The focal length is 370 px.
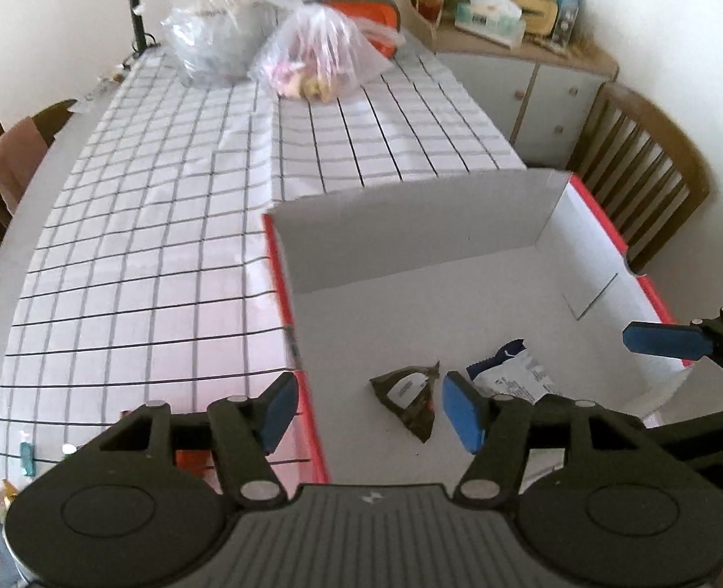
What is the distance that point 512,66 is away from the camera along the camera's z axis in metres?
0.709

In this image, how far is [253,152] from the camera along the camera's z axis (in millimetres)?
445

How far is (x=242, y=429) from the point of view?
83 millimetres

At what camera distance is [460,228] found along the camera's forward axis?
0.323m

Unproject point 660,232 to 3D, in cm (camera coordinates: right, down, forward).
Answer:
(72.7, -14.7, 68.8)

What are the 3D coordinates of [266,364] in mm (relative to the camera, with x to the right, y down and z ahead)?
(-79, 58, 300)

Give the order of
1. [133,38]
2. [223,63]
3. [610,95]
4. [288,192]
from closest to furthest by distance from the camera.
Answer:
[288,192] < [223,63] < [133,38] < [610,95]

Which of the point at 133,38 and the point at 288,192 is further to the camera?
the point at 133,38

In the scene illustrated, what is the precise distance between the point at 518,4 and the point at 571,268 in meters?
0.848

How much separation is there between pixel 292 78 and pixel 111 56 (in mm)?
671

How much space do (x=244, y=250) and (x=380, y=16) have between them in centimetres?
45.8

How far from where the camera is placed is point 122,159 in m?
0.447

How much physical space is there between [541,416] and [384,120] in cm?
49.9

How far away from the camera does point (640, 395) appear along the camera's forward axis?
248 millimetres

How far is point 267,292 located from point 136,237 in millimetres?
184

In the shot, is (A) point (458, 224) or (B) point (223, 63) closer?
(A) point (458, 224)

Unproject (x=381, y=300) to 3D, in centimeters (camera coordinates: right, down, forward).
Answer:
(1.8, 0.6, 33.6)

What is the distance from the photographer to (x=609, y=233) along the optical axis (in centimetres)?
26.3

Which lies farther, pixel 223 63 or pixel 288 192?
pixel 223 63

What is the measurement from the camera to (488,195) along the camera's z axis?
0.977 ft

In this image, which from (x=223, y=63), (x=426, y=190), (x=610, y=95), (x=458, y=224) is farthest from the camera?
(x=610, y=95)

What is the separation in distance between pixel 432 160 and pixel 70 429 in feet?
1.658

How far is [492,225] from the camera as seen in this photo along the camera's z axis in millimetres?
333
